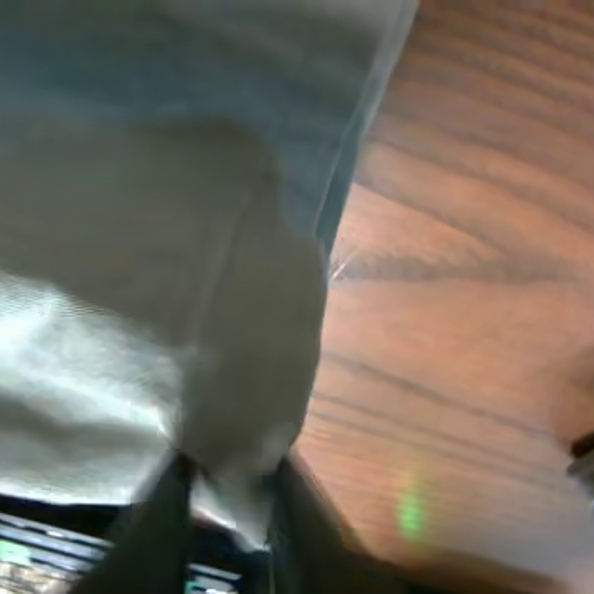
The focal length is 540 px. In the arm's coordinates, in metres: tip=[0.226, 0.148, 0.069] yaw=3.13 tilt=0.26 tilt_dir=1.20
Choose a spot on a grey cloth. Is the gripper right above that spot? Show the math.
Grey cloth: at (25, 175)
Going straight down, the gripper lands at: (230, 491)
Offset right in the picture ≈ -0.062 m
Offset up in the picture ≈ 0.023 m
Picture right, in the arm's axes = (cos(yaw), sin(yaw)) = (cos(3.13), sin(3.13)) = (-1.000, 0.012)
Picture up, in the arm's axes = (-sin(yaw), cos(yaw)) = (-0.012, -1.000)
Move = offset right × picture right + offset up × picture up = -0.062 × (-1.000, 0.012) + 0.023 × (-0.012, -1.000) = (0.062, -0.024) m
New position = tip + move = (0.226, 0.148) + (0.062, -0.024) = (0.288, 0.124) m
Length of the move = √(0.062² + (-0.024)²) = 0.066 m
Lined up (within 0.02 m)? 0.066 ≥ 0.02, so no
